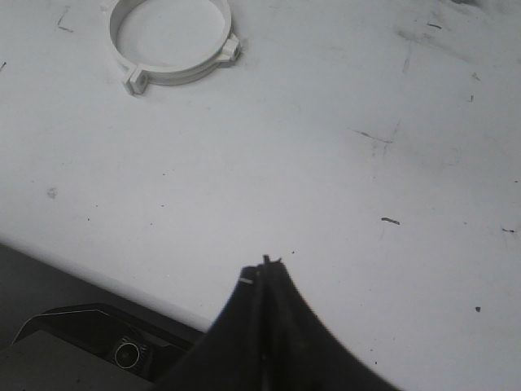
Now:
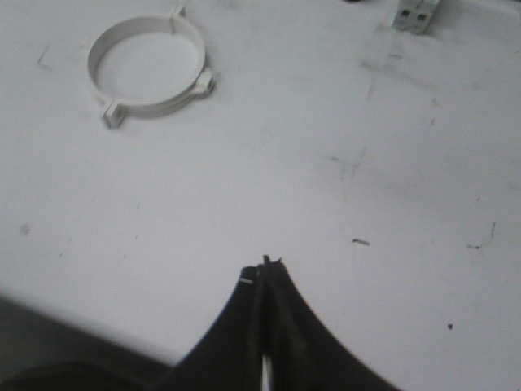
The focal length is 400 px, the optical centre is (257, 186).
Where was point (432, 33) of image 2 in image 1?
[476, 2]
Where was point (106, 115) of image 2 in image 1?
[129, 81]
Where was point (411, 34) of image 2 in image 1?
[452, 2]
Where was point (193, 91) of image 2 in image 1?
[219, 58]
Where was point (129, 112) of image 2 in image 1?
[153, 79]
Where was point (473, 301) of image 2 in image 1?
[504, 287]
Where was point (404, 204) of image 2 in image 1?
[437, 184]
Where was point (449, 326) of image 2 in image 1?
[477, 308]
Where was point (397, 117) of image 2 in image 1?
[434, 92]
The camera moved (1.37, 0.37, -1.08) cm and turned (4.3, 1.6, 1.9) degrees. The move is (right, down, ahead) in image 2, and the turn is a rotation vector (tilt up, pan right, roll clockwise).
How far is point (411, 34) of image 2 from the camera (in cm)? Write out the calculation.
In image 1: (452, 2)
Lens distortion: small
Without the rotation = (452, 2) rotated by (-4.3, -1.6, -1.9) degrees = (427, 33)
Disparity in x = 427 - 411 = 16 px
Pixels from centre = 427 - 257 = 170 px
Depth = (focal length * move right - pixels from centre * move ahead) / disparity = (400 * 1.37 - 170 * (-1.08)) / 16 = (548 - (-183.6)) / 16 = 731.6 / 16 = 45.7 cm
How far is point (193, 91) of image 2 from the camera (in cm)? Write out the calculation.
In image 1: (219, 58)
Lens distortion: small
Without the rotation = (219, 58) rotated by (-4.3, -1.6, -1.9) degrees = (205, 92)
Disparity in x = 205 - 193 = 12 px
Pixels from centre = 205 - 257 = -52 px
Depth = (focal length * move right - pixels from centre * move ahead) / disparity = (400 * 1.37 - (-52) * (-1.08)) / 12 = (548 - 56.16) / 12 = 491.84 / 12 = 41.0 cm
